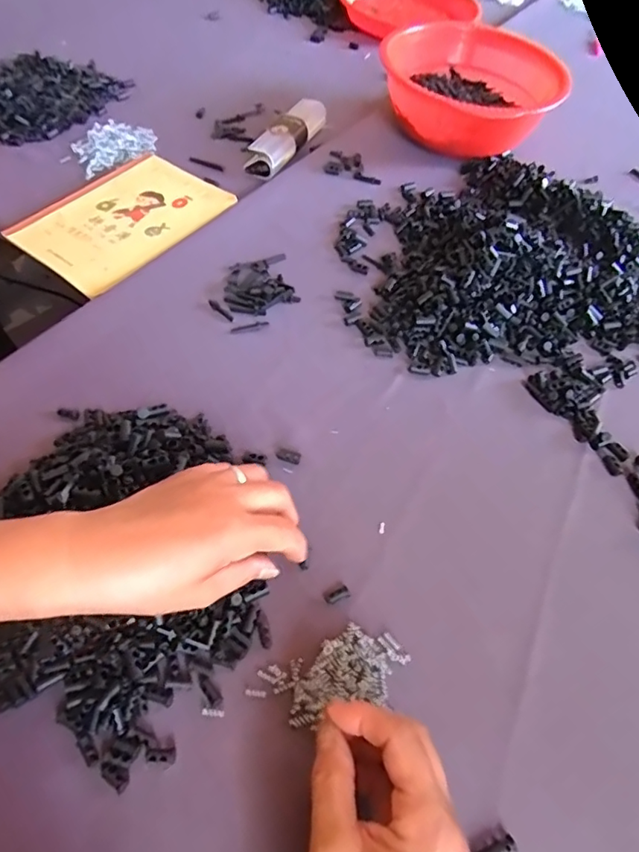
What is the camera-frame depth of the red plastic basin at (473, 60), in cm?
70.1
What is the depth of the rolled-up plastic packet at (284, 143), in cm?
67.5
